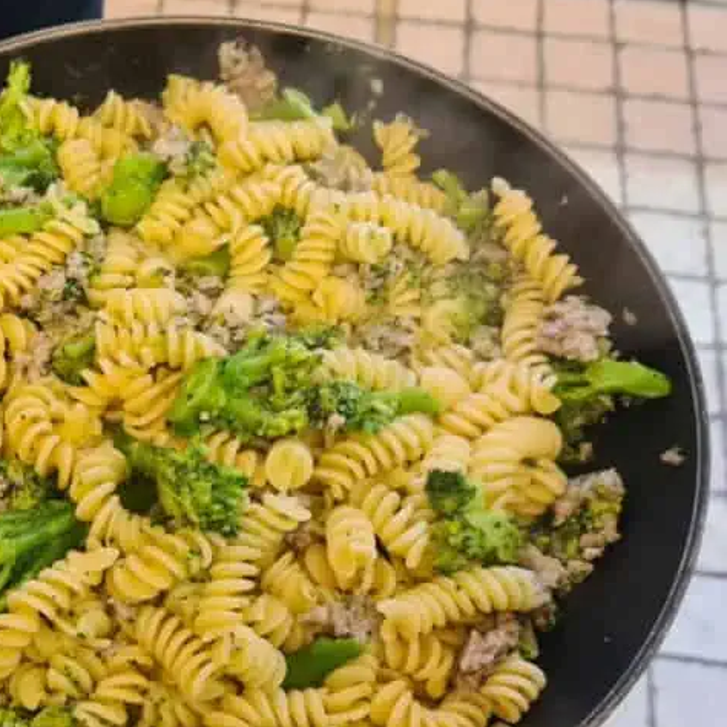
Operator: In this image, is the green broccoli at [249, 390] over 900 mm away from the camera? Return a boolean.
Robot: False
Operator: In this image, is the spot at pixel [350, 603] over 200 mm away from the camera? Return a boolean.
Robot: True
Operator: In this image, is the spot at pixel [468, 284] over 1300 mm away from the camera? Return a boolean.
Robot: False
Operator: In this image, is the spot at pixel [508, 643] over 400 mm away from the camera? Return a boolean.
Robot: True
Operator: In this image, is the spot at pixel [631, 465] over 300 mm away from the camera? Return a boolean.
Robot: True
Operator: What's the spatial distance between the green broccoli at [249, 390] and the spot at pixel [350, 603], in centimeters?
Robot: Around 7.3 cm.
